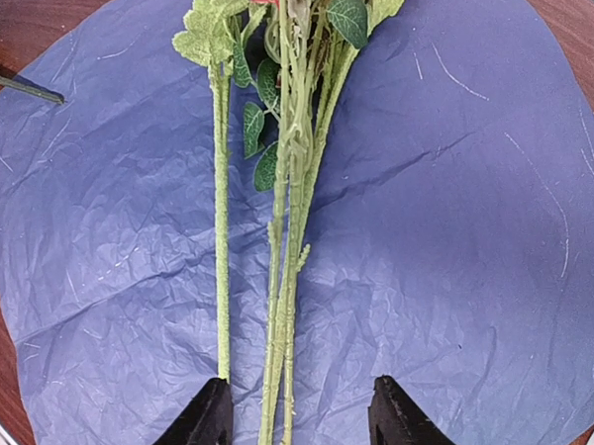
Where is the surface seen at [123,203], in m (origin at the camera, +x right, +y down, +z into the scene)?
(-0.124, -0.013, 0.218)

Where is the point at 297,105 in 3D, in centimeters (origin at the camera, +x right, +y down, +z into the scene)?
(0.0, -6.2, 17.0)

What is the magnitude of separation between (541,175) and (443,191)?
0.08 m

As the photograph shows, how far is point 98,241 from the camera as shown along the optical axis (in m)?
0.22

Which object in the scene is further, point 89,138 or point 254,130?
point 89,138

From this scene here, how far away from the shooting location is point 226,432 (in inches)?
3.49

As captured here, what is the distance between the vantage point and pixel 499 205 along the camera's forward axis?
19.5cm

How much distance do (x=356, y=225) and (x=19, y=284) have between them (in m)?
0.29

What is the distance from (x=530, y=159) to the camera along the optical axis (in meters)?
0.20

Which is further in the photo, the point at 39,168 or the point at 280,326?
the point at 39,168

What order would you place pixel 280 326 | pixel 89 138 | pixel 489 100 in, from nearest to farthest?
pixel 280 326, pixel 489 100, pixel 89 138

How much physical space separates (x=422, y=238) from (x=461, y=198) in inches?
1.51

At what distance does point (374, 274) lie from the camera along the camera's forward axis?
0.20m

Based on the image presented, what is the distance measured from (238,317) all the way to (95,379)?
13.0cm

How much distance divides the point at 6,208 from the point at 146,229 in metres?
0.17

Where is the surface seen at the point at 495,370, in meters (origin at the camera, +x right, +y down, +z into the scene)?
(0.134, 0.101, 0.185)

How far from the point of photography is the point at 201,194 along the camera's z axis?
8.40 inches

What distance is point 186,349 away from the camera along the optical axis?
0.663 feet

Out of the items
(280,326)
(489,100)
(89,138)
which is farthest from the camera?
(89,138)

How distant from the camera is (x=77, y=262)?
0.22 m

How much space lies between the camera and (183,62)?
22.6cm

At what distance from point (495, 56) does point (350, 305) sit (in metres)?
0.21
